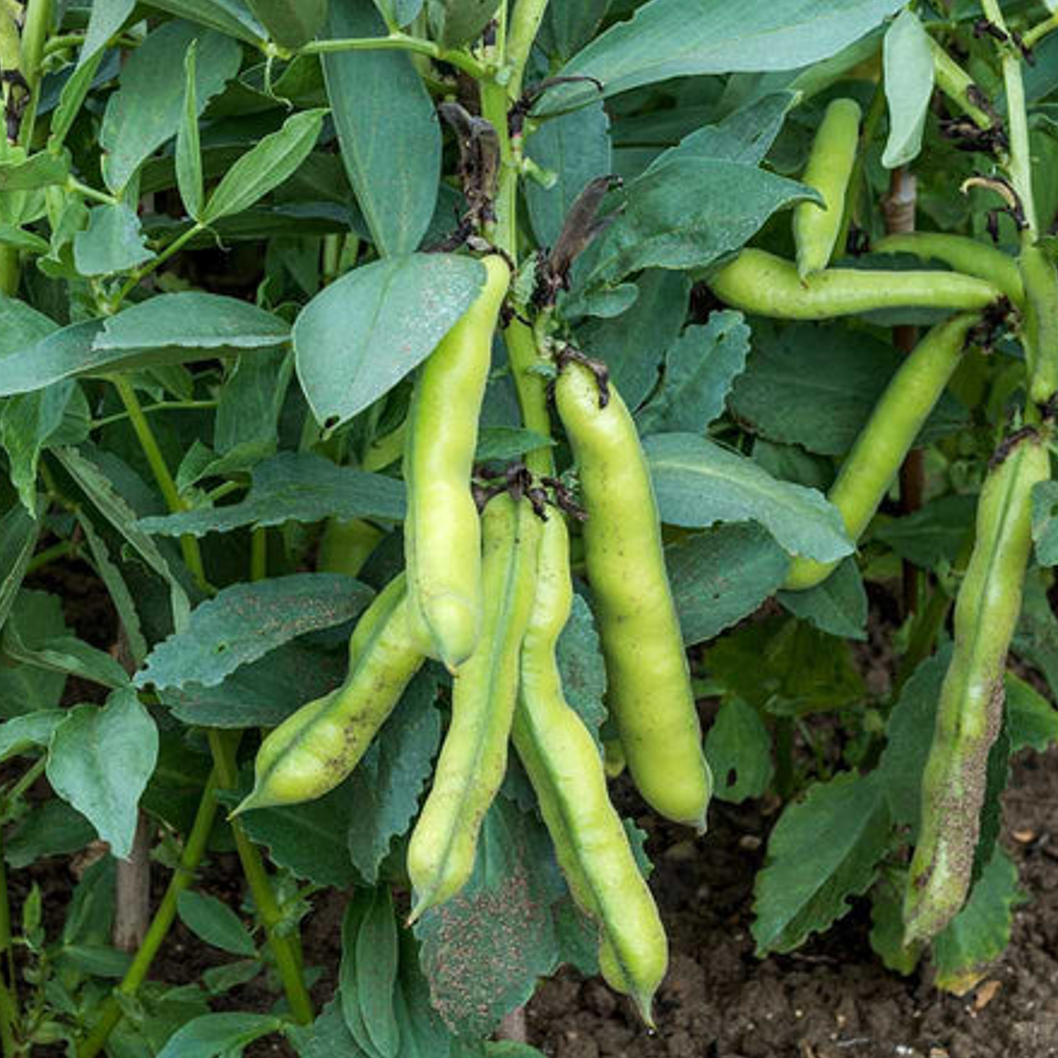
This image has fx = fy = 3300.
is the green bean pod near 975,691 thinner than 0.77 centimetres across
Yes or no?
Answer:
No
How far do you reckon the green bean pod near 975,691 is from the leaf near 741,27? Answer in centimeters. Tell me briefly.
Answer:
Straight line: 24.6 centimetres.
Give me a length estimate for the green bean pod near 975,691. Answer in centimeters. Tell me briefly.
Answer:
17.1 centimetres.
